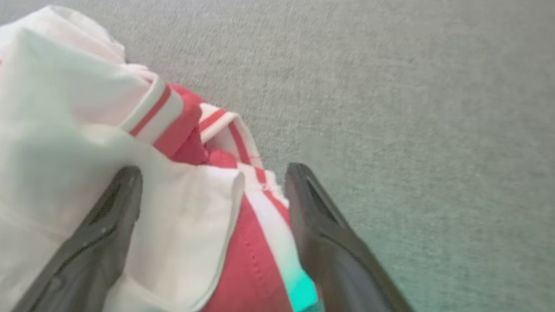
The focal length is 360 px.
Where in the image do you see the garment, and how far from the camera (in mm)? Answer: [208, 249], 98 mm
